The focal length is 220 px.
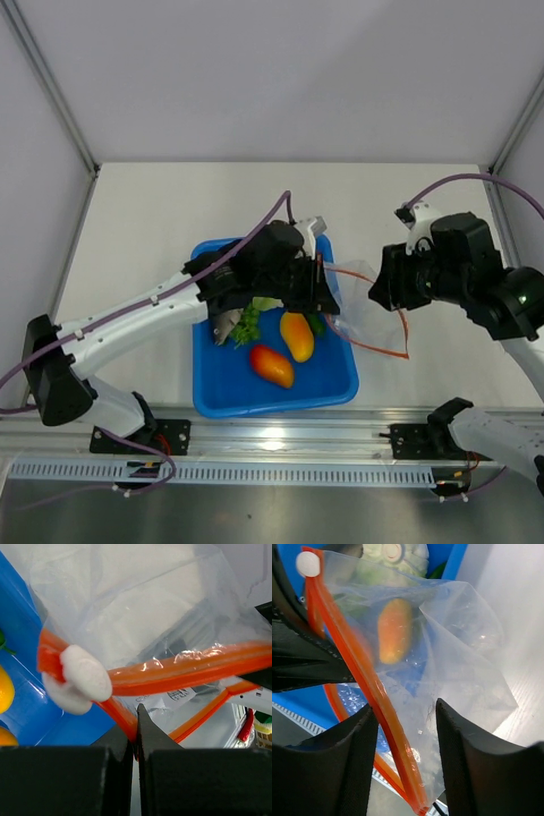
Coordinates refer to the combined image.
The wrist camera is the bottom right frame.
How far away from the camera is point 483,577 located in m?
0.389

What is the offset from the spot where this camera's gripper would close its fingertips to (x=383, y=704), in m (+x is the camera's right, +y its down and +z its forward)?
(-0.013, 0.000, -0.021)

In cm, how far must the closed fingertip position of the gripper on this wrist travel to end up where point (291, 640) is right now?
9.5

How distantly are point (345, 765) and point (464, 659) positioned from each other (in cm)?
35.4

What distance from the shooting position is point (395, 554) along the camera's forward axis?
35.6 centimetres

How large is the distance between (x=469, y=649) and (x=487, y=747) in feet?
1.136

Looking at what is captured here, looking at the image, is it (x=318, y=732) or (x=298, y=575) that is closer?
(x=298, y=575)

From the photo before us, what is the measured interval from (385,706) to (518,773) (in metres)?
0.091

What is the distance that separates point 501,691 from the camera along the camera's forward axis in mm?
395

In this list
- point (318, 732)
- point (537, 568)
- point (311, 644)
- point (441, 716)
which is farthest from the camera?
point (318, 732)

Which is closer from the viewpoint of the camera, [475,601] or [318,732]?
[475,601]

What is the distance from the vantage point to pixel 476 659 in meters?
0.400

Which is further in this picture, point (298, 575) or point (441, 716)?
point (298, 575)

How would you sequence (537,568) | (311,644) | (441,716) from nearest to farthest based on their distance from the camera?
(441,716)
(311,644)
(537,568)

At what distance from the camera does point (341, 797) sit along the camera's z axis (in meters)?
0.074

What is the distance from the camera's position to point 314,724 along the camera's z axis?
52.2cm

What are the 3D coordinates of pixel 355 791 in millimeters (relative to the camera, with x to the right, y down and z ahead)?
(-21, 45, 89)

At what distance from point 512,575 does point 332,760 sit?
1.383ft

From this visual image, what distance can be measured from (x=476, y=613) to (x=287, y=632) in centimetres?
32.7

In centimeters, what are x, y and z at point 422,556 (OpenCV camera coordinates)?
(2.5, -21.2, 37.5)

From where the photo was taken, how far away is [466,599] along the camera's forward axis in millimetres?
392

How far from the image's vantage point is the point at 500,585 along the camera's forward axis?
1.253 feet

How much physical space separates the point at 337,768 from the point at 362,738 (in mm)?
33

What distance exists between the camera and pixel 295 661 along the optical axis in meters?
0.175

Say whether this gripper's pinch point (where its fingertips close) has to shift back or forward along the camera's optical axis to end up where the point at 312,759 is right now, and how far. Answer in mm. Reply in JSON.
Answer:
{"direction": "back", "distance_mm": 98}

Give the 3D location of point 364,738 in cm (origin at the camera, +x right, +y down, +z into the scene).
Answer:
(-2.1, 2.7, 10.5)

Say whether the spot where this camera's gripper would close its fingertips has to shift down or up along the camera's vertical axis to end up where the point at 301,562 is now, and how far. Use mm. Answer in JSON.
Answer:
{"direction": "up", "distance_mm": 92}
